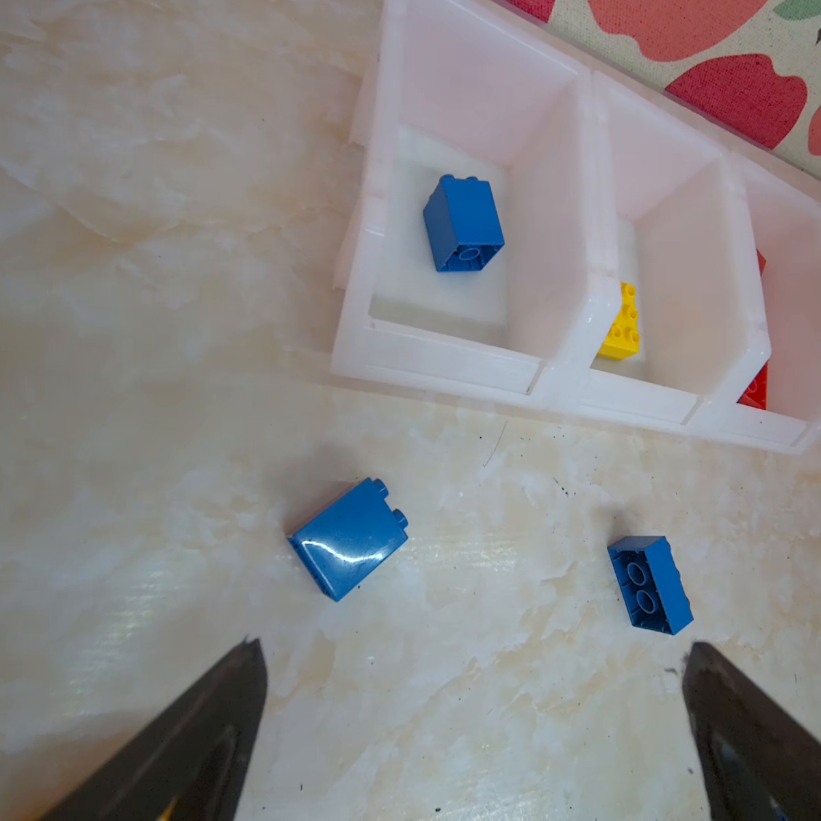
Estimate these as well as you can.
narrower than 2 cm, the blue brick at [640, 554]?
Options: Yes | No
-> No
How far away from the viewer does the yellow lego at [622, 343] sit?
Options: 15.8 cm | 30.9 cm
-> 30.9 cm
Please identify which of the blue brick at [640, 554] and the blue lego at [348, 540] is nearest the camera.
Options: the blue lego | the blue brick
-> the blue lego
